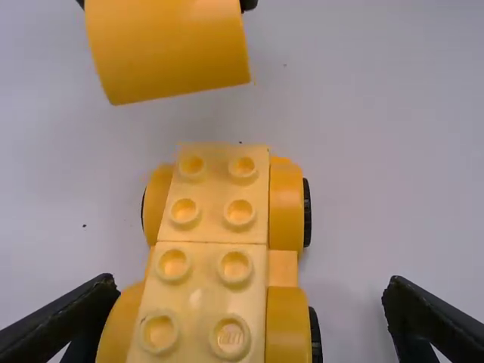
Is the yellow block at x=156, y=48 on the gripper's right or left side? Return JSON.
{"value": "left"}
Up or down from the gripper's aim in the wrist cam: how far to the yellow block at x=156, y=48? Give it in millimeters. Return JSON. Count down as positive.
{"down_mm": -71}
